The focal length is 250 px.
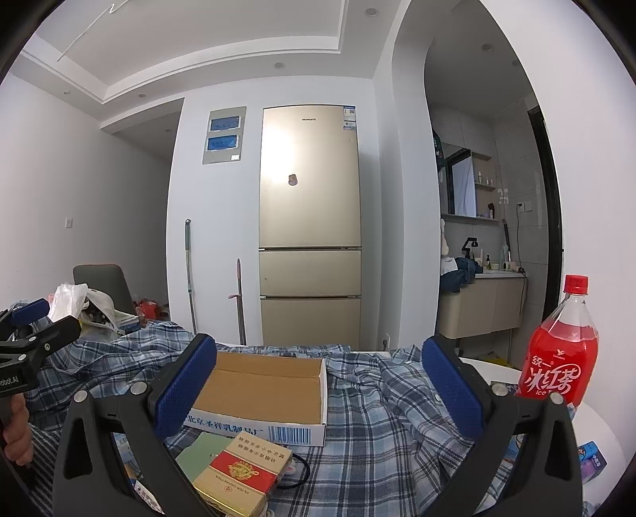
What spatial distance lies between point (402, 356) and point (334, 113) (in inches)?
49.94

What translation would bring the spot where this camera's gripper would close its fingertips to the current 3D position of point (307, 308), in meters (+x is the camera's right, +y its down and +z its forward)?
(-0.049, 0.182, 1.121)

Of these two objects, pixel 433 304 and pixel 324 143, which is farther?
pixel 433 304

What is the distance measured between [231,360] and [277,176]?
3.336 feet

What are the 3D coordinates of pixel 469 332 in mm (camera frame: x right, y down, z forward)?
(1001, 437, 1338)

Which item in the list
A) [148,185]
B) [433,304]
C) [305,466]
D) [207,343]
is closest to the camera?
[207,343]

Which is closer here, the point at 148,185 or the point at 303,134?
the point at 303,134

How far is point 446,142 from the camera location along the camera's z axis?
5.515ft

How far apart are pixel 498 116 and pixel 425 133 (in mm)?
1256

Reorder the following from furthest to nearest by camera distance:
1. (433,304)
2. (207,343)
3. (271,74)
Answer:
1. (271,74)
2. (433,304)
3. (207,343)

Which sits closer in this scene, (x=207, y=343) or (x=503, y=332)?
(x=207, y=343)

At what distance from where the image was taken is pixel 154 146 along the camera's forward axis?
2630 mm

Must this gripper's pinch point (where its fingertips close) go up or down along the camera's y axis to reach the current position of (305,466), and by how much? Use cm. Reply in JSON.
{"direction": "down", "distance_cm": 18.4}

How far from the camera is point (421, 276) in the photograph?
132.3cm

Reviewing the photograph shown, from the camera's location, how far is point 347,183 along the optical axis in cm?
120.8

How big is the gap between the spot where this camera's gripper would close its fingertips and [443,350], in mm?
66

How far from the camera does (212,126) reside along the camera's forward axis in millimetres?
1662

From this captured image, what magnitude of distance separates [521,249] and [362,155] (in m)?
1.547

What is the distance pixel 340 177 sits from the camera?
1205mm

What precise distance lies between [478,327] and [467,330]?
0.315 ft

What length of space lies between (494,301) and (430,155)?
1.030 m

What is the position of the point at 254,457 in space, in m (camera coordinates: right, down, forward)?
(-0.056, 0.172, 0.163)

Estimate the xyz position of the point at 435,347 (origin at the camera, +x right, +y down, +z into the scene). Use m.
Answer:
(0.051, 0.035, 0.093)

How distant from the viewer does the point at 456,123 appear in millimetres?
1669

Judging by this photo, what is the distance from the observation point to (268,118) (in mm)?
1176

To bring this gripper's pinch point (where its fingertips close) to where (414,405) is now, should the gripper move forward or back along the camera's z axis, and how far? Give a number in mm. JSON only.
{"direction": "forward", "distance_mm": 130}

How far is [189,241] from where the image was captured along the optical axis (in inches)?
68.11
